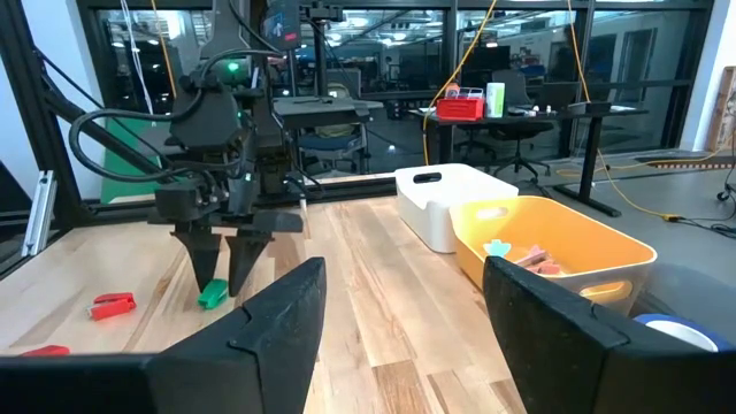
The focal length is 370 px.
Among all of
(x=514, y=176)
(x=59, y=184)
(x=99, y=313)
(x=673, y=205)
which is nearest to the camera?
(x=99, y=313)

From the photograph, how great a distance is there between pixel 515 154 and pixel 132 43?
374.6 centimetres

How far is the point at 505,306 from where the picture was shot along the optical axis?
0.09 metres

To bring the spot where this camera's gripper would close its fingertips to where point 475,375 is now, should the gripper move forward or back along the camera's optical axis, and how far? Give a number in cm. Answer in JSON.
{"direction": "forward", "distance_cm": 20.6}

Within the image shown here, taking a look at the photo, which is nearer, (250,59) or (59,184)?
(250,59)

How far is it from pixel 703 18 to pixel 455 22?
10.448ft

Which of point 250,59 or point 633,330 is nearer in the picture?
point 633,330

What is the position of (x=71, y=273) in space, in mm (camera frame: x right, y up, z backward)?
(-421, -92, -507)

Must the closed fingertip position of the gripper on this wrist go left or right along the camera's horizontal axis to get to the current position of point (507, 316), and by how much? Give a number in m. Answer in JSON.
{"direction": "right", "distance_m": 0.021}

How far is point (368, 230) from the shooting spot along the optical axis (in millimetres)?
619

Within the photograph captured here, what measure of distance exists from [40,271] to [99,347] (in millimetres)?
254

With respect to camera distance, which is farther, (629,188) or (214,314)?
(629,188)

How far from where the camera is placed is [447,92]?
8.313 feet

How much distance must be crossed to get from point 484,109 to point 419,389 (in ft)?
7.79

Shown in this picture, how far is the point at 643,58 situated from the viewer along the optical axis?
4.29 metres

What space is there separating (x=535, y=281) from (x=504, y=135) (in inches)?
140.73

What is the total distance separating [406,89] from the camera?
146.67 inches

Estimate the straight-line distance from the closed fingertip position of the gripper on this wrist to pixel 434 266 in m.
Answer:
0.40

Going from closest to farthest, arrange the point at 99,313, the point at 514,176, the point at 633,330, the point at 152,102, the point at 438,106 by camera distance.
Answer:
the point at 633,330 < the point at 99,313 < the point at 438,106 < the point at 152,102 < the point at 514,176

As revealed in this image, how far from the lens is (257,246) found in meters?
0.43

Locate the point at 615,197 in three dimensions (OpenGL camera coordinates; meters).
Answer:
(2.052, 0.078, -3.161)

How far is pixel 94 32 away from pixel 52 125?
11.204ft

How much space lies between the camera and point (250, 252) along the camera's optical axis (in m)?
0.42

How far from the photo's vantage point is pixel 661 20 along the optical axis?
4.20m

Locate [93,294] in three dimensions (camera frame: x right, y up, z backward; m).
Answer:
(-0.350, -0.110, -0.455)

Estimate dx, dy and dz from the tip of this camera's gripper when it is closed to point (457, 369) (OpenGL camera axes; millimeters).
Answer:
(60, -124, -213)

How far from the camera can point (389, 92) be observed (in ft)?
12.21
